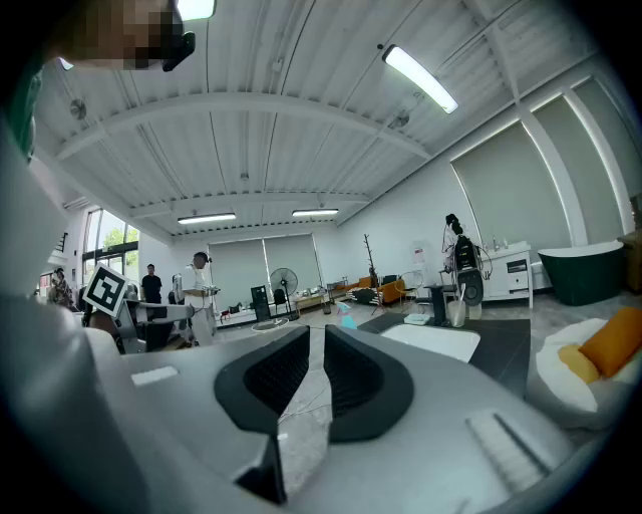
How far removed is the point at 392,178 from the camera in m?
3.05

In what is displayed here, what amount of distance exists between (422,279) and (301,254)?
347.2 cm

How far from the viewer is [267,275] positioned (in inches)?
171.67

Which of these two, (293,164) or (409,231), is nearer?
(293,164)

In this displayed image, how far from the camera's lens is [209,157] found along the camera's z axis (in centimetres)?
158.6

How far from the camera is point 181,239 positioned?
3.55 m

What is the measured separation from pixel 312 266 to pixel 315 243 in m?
0.77

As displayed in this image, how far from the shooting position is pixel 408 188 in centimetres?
289.8

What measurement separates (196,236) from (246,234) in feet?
4.98

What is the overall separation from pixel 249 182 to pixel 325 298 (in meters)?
3.71

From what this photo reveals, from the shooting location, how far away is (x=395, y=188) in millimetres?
3183

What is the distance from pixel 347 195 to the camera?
3.56 m

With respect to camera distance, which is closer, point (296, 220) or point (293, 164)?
point (293, 164)

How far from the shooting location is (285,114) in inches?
53.28

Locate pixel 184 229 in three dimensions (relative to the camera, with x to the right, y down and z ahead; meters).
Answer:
(-3.552, -0.541, 3.251)

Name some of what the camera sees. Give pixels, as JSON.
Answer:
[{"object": "bottle", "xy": [348, 324]}]

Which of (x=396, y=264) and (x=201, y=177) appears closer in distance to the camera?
(x=201, y=177)

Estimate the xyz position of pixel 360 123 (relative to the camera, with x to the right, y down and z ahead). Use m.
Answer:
(0.510, -1.494, 1.463)
